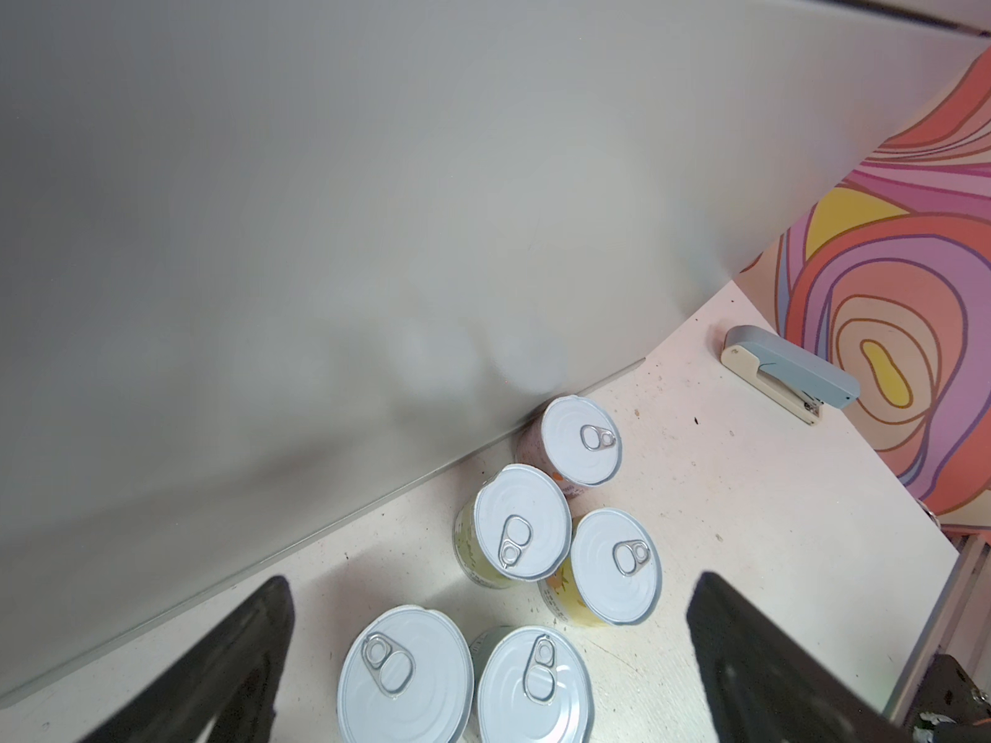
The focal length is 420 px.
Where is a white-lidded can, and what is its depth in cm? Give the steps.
Pixel: (571, 444)
Edge pixels: (538, 417), (614, 475)
Apparent size = sqrt((614 - 538)**2 + (475 - 417)**2) = 96 px
True size ~ 7.6 cm
Depth = focal length * true size / apparent size = 420 * 7.6 / 96 = 33.2 cm
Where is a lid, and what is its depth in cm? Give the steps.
Pixel: (407, 685)
Edge pixels: (340, 674), (472, 674)
Apparent size = 472 - 340 = 132 px
True size ~ 7.3 cm
Depth = focal length * true size / apparent size = 420 * 7.3 / 132 = 23.2 cm
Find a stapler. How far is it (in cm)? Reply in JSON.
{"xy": [778, 367], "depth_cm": 50.3}
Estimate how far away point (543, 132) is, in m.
0.092
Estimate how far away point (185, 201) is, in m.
0.062
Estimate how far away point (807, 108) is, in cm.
15.6
